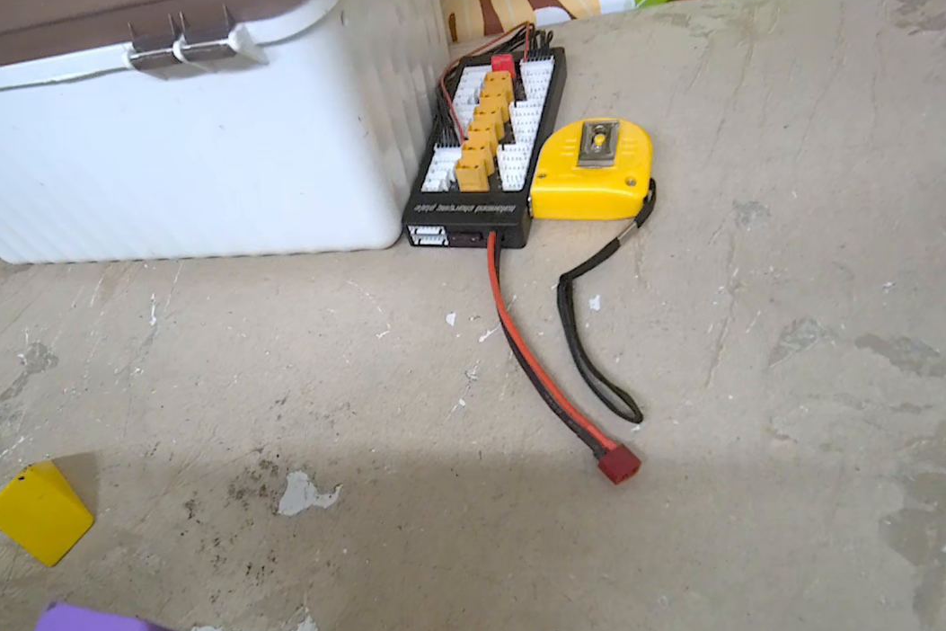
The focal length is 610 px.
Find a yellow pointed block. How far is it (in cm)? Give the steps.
Location: (39, 512)
Endpoints: (11, 481), (73, 544)
Size in pixels = sqrt((73 - 11)**2 + (544 - 481)**2) = 88 px
True size ~ 4.2 cm
Depth = focal length * true size / size in pixels = 610 * 4.2 / 88 = 29.1 cm
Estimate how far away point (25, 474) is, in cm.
30.1
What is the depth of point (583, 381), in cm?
27.4
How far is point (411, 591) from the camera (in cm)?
24.9
